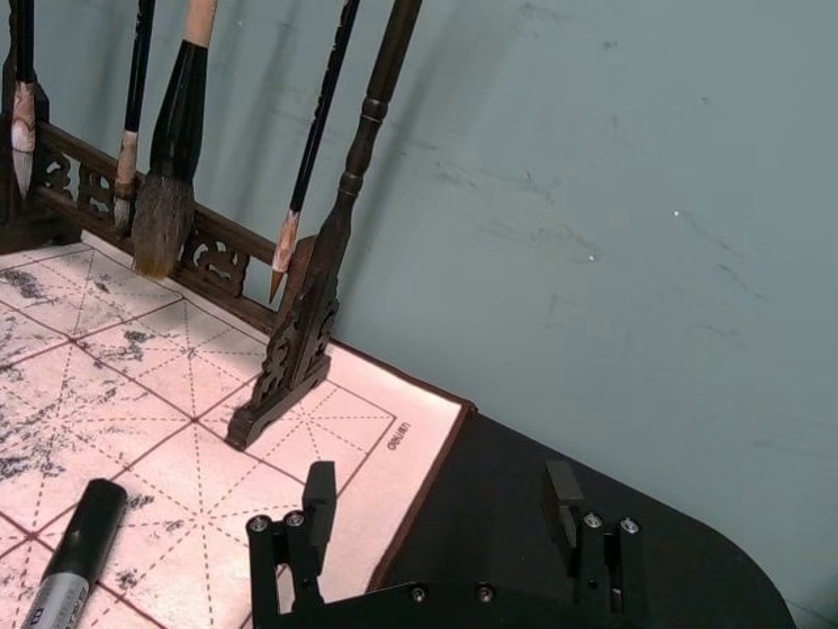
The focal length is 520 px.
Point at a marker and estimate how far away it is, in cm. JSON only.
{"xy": [73, 569], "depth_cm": 20.5}
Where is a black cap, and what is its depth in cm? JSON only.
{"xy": [85, 544], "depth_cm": 21.4}
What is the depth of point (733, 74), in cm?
31.9
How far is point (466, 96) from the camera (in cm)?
36.5
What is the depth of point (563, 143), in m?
0.358
